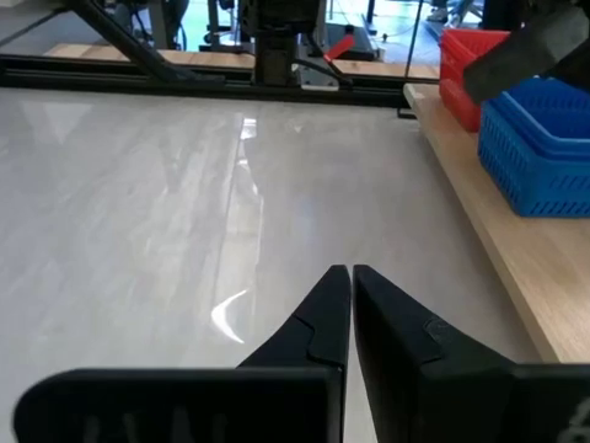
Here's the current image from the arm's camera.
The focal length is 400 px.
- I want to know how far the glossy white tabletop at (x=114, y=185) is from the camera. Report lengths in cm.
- 37.4 centimetres
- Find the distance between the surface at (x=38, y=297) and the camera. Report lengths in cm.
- 27.6 centimetres
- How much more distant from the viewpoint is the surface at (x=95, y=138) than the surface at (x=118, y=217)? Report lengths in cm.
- 9.6 centimetres
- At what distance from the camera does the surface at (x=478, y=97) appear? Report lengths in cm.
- 20.5 centimetres
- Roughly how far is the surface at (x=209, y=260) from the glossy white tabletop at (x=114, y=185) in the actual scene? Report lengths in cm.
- 13.6 centimetres
